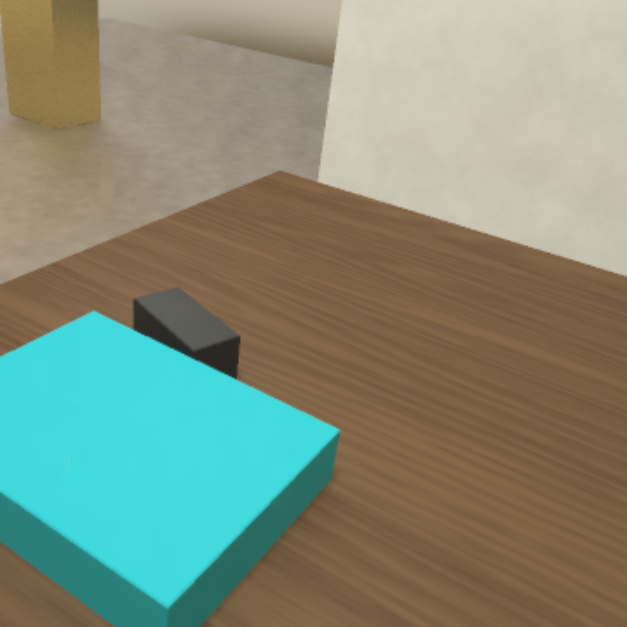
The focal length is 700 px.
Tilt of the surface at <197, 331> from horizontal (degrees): 0 deg
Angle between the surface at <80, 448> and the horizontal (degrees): 0 deg
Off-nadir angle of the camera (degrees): 61 deg
